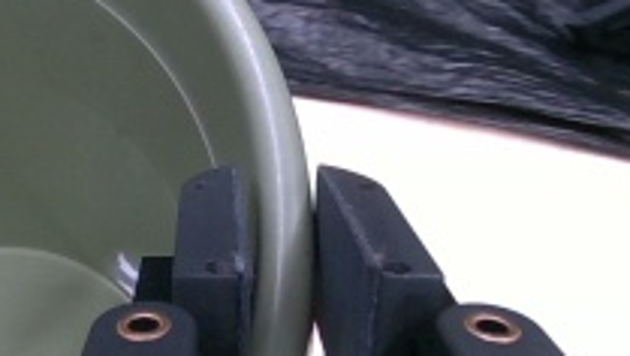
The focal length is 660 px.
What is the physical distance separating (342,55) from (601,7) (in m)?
0.15

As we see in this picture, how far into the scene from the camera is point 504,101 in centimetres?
37.5

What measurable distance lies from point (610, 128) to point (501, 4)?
0.334 feet

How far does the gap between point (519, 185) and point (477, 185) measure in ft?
0.07

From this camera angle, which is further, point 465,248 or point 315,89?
point 315,89

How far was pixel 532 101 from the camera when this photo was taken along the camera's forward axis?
377 mm

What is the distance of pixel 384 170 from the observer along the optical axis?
0.35 meters

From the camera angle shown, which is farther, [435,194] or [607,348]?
[435,194]

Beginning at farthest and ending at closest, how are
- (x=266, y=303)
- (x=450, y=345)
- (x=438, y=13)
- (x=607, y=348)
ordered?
(x=438, y=13)
(x=607, y=348)
(x=266, y=303)
(x=450, y=345)

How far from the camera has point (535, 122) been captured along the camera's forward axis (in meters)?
0.37

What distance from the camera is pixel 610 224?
34.8cm

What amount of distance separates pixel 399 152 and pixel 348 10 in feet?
0.33

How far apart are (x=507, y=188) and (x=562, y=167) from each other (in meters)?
0.03

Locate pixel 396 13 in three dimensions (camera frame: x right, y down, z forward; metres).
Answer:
(0.047, -0.098, 0.403)

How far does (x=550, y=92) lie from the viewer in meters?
0.38

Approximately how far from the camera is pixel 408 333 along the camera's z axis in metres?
0.08

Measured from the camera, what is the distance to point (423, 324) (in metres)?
0.08

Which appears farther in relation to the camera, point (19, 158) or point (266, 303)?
point (19, 158)

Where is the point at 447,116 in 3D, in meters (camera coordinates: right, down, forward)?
(0.070, -0.034, 0.370)

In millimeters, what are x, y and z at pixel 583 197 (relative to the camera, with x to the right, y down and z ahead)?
(134, 10, 354)

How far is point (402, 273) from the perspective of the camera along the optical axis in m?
0.08

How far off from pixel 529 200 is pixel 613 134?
0.218 feet

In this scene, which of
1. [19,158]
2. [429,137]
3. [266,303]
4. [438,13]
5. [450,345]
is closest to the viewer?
[450,345]
